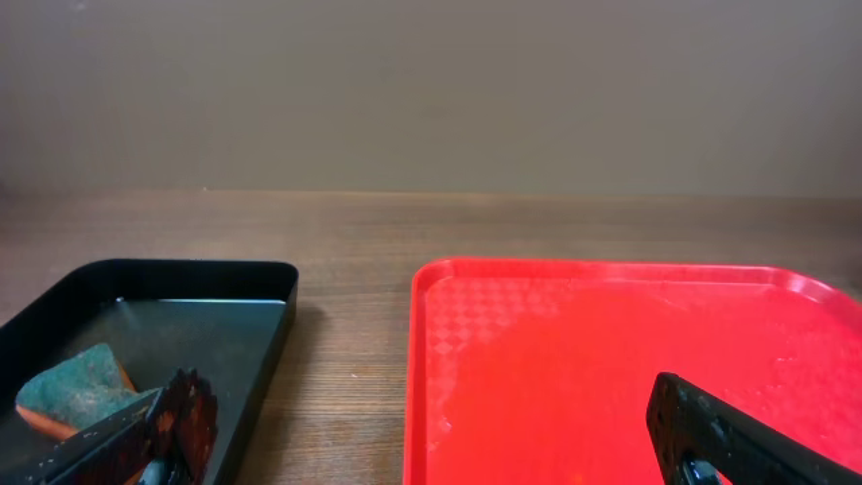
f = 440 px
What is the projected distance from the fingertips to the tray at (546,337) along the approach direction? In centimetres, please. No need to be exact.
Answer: 22 cm
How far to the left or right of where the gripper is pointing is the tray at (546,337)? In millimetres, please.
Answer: 95 mm to the right
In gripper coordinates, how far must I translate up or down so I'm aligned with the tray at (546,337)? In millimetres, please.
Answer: 159 mm down
